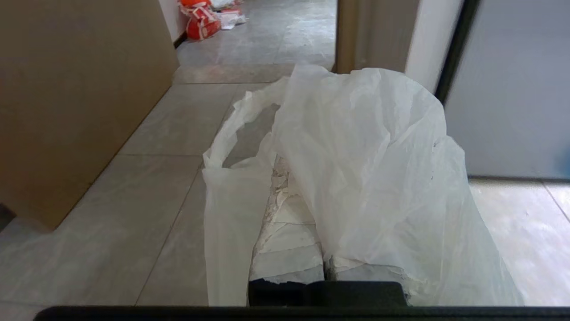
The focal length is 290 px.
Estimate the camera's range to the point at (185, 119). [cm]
It's about 137.6 cm away.
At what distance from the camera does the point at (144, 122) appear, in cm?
138.6 cm.
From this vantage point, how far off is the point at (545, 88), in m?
That's 0.746 m.
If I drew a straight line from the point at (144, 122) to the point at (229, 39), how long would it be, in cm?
106.2 cm or so.
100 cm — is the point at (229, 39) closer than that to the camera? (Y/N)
N.
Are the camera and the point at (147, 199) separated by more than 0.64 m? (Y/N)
Y.
